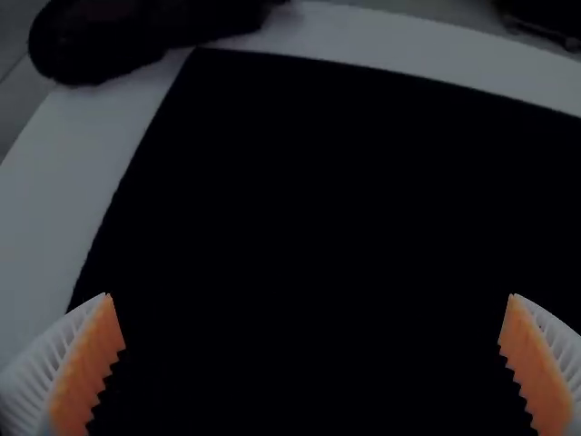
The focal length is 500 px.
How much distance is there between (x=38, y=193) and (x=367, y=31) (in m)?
0.605

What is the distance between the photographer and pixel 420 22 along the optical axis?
880 mm

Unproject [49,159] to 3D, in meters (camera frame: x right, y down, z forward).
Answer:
(-0.339, -0.085, 0.543)

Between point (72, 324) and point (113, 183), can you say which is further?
point (113, 183)

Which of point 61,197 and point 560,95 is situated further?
point 560,95

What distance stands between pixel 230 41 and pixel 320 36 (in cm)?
15.2

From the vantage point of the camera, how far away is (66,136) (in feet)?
1.880

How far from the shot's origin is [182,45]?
0.711m

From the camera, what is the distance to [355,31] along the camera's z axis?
2.660 feet

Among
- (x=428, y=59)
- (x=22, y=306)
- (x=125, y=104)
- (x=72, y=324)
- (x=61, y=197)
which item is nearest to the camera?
(x=72, y=324)

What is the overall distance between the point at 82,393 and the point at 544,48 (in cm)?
306.9

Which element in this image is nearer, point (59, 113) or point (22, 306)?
point (22, 306)

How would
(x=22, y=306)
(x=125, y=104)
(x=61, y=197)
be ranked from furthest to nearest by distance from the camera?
1. (x=125, y=104)
2. (x=61, y=197)
3. (x=22, y=306)

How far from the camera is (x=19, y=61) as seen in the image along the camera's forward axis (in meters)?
2.045

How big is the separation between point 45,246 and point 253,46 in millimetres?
453

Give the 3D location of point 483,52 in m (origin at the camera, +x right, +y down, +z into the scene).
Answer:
(0.311, -0.326, 0.836)

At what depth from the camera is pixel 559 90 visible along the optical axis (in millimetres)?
794

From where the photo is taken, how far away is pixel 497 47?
0.861m

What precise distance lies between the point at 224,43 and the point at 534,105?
20.12 inches

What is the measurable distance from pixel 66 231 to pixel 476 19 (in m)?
2.815

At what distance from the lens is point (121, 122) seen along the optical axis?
0.598 meters

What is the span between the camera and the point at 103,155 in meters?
0.555

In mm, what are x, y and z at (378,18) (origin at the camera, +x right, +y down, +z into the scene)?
(115, -390, 860)
